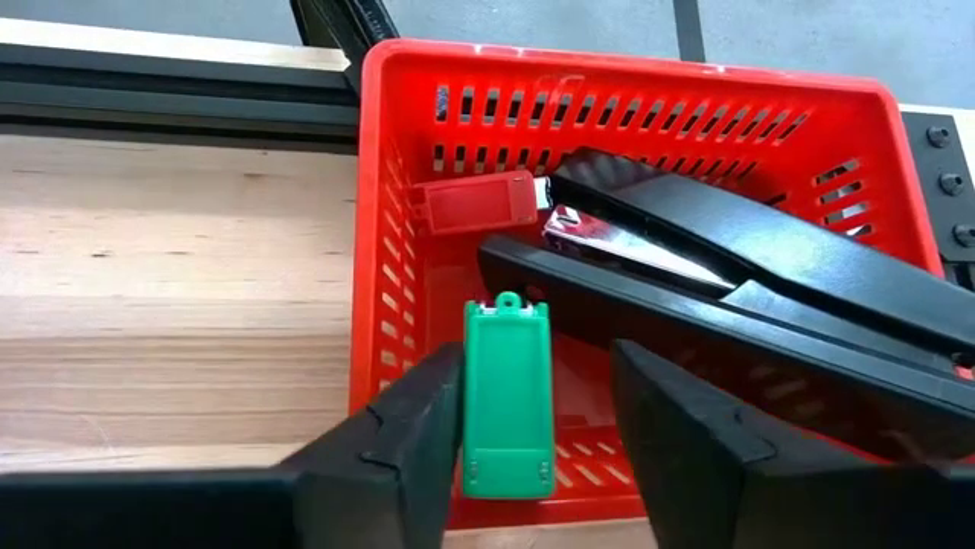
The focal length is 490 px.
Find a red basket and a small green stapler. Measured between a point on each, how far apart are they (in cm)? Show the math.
Red basket: pixel (399, 229), depth ≈ 13.2 cm
Small green stapler: pixel (508, 392), depth ≈ 9.5 cm
Offset across the image ≈ 4.5 cm
Depth offset = 13.2 − 9.5 = 3.7 cm
Total distance = √(offset across the image² + depth offset²) = √(4.5² + 3.7²) = 5.8 cm
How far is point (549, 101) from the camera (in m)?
0.135
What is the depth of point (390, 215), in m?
0.124
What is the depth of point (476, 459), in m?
0.091
